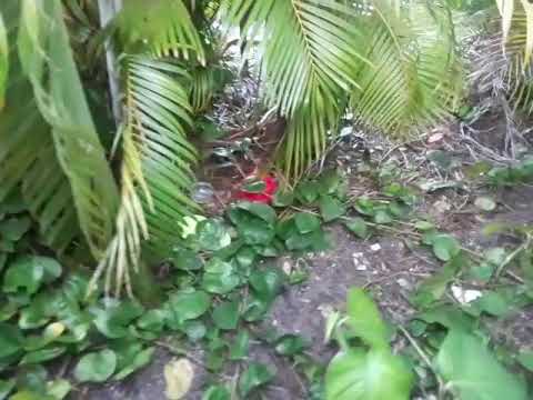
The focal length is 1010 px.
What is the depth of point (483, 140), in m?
2.70
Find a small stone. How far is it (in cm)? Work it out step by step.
Location: (465, 295)
Opposite edges: (452, 292), (481, 296)
Size in the image = √((481 - 452)² + (296 - 292)²) = 29 px
Physical size ≈ 6.1 cm
Distance from the camera = focal length × physical size / size in the image = 1010 × 6.1 / 29 = 212.4 cm
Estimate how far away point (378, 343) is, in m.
1.47
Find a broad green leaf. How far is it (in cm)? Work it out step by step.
Location: (366, 319)
Opposite edges: (351, 289), (382, 348)
Size in the image = √((382 - 351)² + (348 - 289)²) = 67 px
Physical size ≈ 9.9 cm
Distance from the camera = focal length × physical size / size in the image = 1010 × 9.9 / 67 = 149.2 cm
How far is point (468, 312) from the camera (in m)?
2.04
